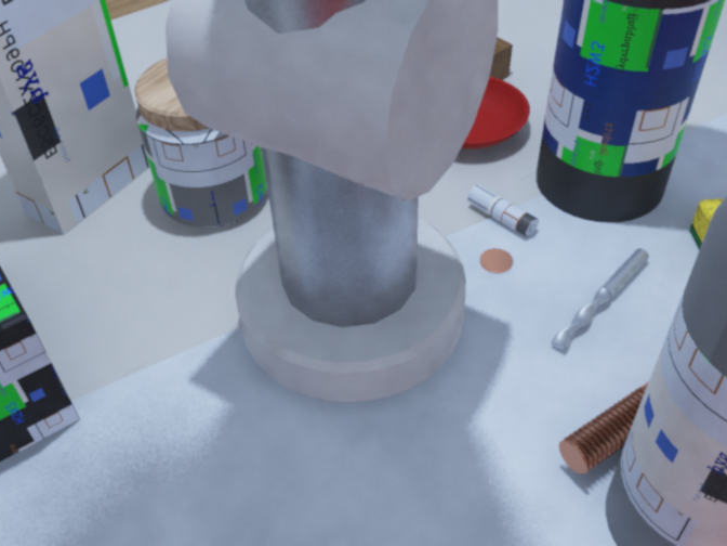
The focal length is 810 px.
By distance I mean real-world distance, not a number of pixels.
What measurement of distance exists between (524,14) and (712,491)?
0.534 m

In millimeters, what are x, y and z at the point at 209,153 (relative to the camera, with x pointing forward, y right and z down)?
(508, -98, -76)

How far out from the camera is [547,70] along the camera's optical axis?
68.0 centimetres

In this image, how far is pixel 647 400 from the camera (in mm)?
340

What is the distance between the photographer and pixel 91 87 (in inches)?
20.85

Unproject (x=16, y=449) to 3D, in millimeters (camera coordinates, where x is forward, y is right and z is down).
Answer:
(435, -190, 96)

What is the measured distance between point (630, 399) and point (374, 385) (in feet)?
0.437

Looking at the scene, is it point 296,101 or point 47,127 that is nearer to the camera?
point 296,101

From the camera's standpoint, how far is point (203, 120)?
37.7 cm

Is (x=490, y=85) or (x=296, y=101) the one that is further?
(x=490, y=85)

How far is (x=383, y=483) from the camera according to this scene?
42.0cm

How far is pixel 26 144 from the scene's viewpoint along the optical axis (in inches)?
19.79

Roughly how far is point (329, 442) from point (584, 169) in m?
0.242

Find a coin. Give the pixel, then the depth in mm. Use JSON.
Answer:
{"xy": [496, 260], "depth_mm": 526}

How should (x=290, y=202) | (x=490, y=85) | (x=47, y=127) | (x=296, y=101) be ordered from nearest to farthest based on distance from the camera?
(x=296, y=101)
(x=290, y=202)
(x=47, y=127)
(x=490, y=85)

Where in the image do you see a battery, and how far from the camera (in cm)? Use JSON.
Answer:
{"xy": [503, 210], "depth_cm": 54.3}

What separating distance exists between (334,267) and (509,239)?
0.560 feet

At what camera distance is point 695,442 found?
30.8 cm

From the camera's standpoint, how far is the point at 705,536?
0.338 metres
